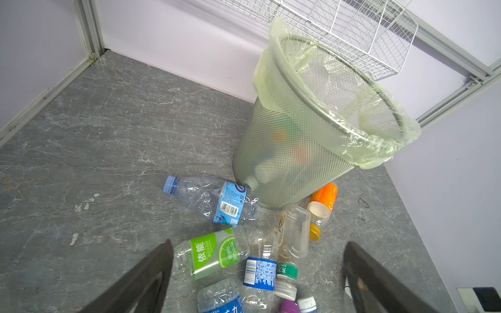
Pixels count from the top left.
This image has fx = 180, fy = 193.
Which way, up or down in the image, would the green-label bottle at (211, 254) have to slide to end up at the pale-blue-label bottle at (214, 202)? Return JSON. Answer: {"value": "up"}
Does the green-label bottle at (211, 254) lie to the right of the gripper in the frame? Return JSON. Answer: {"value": false}
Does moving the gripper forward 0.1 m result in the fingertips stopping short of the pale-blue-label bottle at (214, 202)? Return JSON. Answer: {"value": true}
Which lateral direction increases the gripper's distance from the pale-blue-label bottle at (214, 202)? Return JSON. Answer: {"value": "right"}
